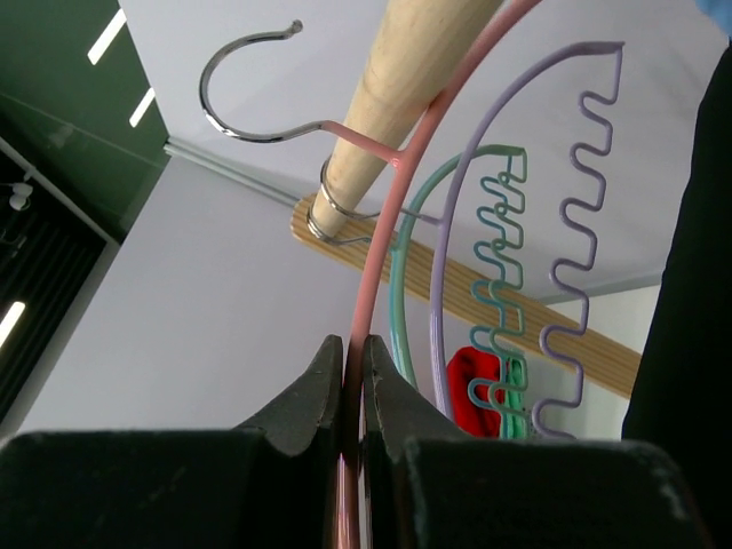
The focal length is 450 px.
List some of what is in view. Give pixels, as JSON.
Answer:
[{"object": "pink hanger", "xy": [382, 229]}]

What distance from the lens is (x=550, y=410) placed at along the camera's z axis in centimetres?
87.1

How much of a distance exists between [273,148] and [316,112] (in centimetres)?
19.0

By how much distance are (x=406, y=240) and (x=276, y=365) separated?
27.13 inches

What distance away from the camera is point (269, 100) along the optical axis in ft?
2.314

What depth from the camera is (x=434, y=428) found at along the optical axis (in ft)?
0.245

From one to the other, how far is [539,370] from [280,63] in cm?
77.9

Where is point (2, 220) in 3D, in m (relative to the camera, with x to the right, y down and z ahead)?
(-1.902, -0.305, 2.319)

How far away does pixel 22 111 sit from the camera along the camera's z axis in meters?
1.752

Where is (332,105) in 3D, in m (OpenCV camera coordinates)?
(-0.050, -0.256, 0.662)

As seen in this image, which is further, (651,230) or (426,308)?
(426,308)

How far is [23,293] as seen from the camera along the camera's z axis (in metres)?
2.639

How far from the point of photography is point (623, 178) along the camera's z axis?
577 millimetres

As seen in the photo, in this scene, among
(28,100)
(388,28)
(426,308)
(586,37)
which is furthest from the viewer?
(28,100)

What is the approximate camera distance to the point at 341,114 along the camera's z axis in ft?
2.214

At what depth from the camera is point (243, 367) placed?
0.963m

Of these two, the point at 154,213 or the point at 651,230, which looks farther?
the point at 154,213

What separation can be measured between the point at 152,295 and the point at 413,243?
2.386 ft
